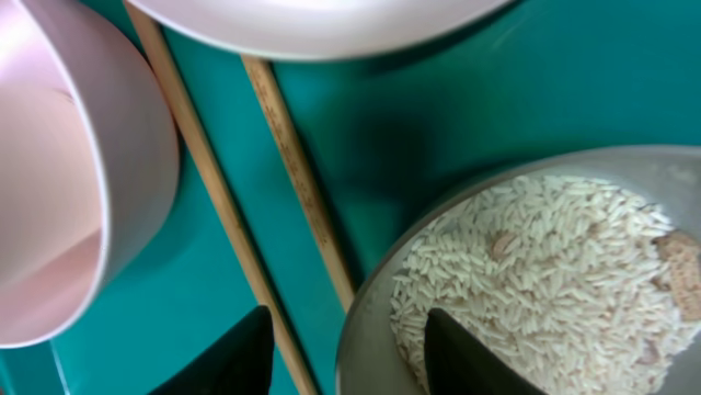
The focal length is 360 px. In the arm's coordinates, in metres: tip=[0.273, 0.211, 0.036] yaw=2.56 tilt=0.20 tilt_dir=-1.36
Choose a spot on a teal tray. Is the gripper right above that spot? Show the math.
Teal tray: at (567, 77)
Where the gripper would land: (363, 258)
Gap right in the picture ≈ 0.062 m
Gap up in the picture ≈ 0.065 m
Picture right, in the arm's axes = (cos(yaw), sin(yaw)) = (cos(2.56), sin(2.56)) = (-0.836, 0.549)
Picture up, in the arm's axes = (-sin(yaw), cos(yaw)) = (-0.549, -0.836)
Move = gap right × picture right + gap up × picture up = 0.062 × (-0.836, 0.549) + 0.065 × (-0.549, -0.836) = (-0.088, -0.020) m
New position = tip + move = (0.273, 0.211) + (-0.088, -0.020) = (0.185, 0.191) m
Length of the move = √((-0.088)² + (-0.020)²) = 0.090 m
Lined up (within 0.02 m)? 0.090 ≥ 0.02, so no
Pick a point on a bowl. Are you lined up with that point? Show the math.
Bowl: at (655, 170)
Where the gripper would land: (363, 258)
Gap right in the picture ≈ 0.081 m
Gap up in the picture ≈ 0.040 m
Picture right, in the arm's axes = (cos(yaw), sin(yaw)) = (cos(2.56), sin(2.56)) = (-0.836, 0.549)
Picture up, in the arm's axes = (-sin(yaw), cos(yaw)) = (-0.549, -0.836)
Move = gap right × picture right + gap up × picture up = 0.081 × (-0.836, 0.549) + 0.040 × (-0.549, -0.836) = (-0.090, 0.011) m
New position = tip + move = (0.273, 0.211) + (-0.090, 0.011) = (0.183, 0.222) m
Length of the move = √((-0.090)² + 0.011²) = 0.091 m
Lined up (within 0.02 m)? 0.091 ≥ 0.02, so no
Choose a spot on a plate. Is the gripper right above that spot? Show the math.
Plate: at (276, 29)
Where the gripper would land: (363, 258)
Gap right in the picture ≈ -0.025 m
Gap up in the picture ≈ 0.078 m
Picture right, in the arm's axes = (cos(yaw), sin(yaw)) = (cos(2.56), sin(2.56)) = (-0.836, 0.549)
Picture up, in the arm's axes = (-sin(yaw), cos(yaw)) = (-0.549, -0.836)
Move = gap right × picture right + gap up × picture up = -0.025 × (-0.836, 0.549) + 0.078 × (-0.549, -0.836) = (-0.022, -0.079) m
New position = tip + move = (0.273, 0.211) + (-0.022, -0.079) = (0.251, 0.132) m
Length of the move = √((-0.022)² + (-0.079)²) = 0.082 m
Lined up (within 0.02 m)? 0.082 ≥ 0.02, so no
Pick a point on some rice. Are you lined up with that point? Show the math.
Rice: at (537, 262)
Where the gripper would land: (363, 258)
Gap right in the picture ≈ 0.056 m
Gap up in the picture ≈ 0.009 m
Picture right, in the arm's axes = (cos(yaw), sin(yaw)) = (cos(2.56), sin(2.56)) = (-0.836, 0.549)
Picture up, in the arm's axes = (-sin(yaw), cos(yaw)) = (-0.549, -0.836)
Move = gap right × picture right + gap up × picture up = 0.056 × (-0.836, 0.549) + 0.009 × (-0.549, -0.836) = (-0.052, 0.023) m
New position = tip + move = (0.273, 0.211) + (-0.052, 0.023) = (0.221, 0.234) m
Length of the move = √((-0.052)² + 0.023²) = 0.057 m
Lined up (within 0.02 m)? 0.057 ≥ 0.02, so no
